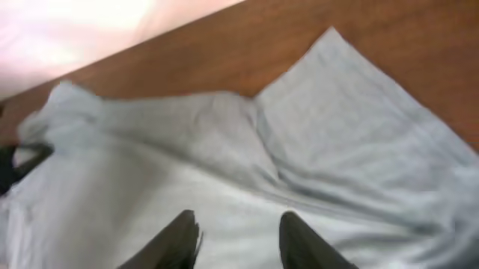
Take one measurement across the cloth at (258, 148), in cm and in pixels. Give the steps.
True size ≈ 54.8 cm
Edges: (54, 148), (470, 148)
Size in the image = 470 - 54 = 416 px
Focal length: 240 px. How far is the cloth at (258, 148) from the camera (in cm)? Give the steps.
Depth = focal length * true size / size in the image = 240 * 54.8 / 416 = 31.6 cm
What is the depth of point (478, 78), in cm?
21.5
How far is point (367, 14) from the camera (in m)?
0.27
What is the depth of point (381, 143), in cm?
23.3
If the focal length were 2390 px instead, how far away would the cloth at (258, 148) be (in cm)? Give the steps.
Depth = focal length * true size / size in the image = 2390 * 54.8 / 416 = 314.8 cm
